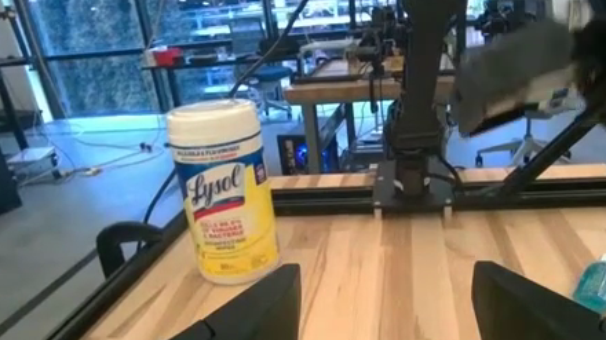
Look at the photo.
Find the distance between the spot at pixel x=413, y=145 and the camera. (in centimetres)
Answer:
The estimated depth of the spot at pixel x=413, y=145 from the camera is 64.1 cm.
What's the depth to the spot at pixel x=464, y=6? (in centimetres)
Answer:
The z-distance from the camera to the spot at pixel x=464, y=6 is 46.2 cm.
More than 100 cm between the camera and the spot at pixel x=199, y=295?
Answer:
no
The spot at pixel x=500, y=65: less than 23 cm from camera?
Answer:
yes
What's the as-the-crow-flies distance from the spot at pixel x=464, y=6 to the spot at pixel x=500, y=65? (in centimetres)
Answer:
A straight line from the spot at pixel x=464, y=6 to the spot at pixel x=500, y=65 would be 37.0 cm long.
